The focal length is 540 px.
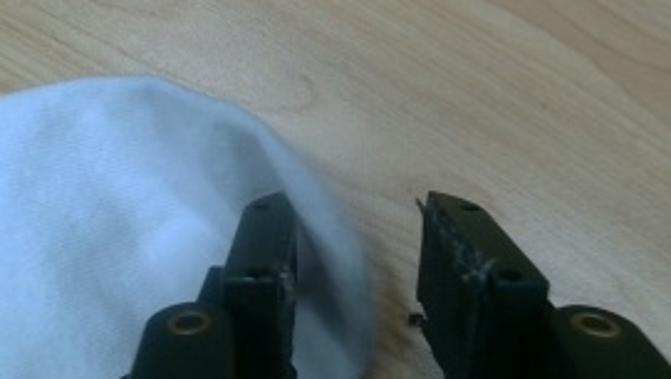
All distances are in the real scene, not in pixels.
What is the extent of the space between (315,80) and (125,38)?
0.047 metres

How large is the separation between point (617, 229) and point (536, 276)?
2.62 inches

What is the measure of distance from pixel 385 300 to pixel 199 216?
4.4 cm

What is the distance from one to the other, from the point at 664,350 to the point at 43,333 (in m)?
0.133

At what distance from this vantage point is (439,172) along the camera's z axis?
12.7 cm

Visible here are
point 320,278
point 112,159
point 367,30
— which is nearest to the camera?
point 320,278

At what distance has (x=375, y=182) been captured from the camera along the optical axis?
4.91 inches

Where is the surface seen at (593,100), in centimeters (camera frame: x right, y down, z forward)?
(6.4, -2.2, 13.9)

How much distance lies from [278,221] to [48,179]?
5.9 cm

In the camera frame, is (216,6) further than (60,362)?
Yes

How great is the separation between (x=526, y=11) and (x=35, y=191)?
0.128m

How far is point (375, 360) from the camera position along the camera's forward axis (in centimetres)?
11.2

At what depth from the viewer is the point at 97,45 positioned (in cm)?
12.8

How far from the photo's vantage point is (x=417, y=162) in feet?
0.418

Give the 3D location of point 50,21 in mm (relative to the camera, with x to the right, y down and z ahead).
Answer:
(-70, -41, 129)

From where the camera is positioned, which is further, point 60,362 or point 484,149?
point 484,149

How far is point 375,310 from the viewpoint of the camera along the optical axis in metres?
0.111

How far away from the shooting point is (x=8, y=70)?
12.4cm

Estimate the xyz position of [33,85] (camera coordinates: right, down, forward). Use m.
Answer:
(-0.071, -0.024, 0.123)

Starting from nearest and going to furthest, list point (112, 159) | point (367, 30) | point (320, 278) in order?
point (320, 278) < point (112, 159) < point (367, 30)

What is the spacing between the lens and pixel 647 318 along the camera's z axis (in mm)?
121

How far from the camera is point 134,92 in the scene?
0.122m

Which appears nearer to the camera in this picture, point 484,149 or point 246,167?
point 246,167
